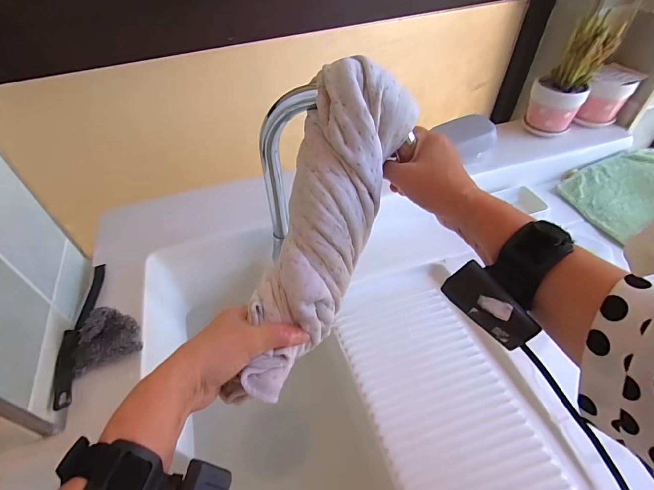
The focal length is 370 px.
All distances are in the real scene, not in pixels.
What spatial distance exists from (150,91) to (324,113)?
0.556m

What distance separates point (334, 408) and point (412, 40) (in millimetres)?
711

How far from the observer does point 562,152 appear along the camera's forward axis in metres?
0.779

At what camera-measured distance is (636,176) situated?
747 millimetres

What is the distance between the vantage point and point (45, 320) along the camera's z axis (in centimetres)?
44.8

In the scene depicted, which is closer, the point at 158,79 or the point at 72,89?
the point at 72,89

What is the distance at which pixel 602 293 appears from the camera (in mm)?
243

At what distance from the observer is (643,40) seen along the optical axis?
726 millimetres

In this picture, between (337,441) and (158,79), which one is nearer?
(337,441)

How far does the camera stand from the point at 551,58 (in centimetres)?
79.2

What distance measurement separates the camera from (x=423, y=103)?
0.877m

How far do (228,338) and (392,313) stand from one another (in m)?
0.325

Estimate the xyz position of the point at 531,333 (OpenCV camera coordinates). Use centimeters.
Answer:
(14.8, 6.4, 27.2)

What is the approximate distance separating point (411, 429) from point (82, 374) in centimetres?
43.5

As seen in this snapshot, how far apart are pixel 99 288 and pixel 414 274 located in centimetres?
47.5

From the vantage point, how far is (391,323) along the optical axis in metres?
0.570

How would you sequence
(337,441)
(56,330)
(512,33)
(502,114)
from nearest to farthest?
1. (56,330)
2. (337,441)
3. (512,33)
4. (502,114)

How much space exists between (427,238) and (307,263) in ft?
0.960

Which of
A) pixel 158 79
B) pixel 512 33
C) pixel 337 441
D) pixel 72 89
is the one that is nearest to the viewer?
pixel 337 441

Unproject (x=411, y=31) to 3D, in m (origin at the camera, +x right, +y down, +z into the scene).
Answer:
(0.168, -0.428, 0.746)

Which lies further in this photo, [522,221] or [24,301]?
[24,301]

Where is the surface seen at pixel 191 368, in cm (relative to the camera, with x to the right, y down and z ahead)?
(-10.4, 9.5, 28.0)

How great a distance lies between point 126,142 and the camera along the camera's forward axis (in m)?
0.747
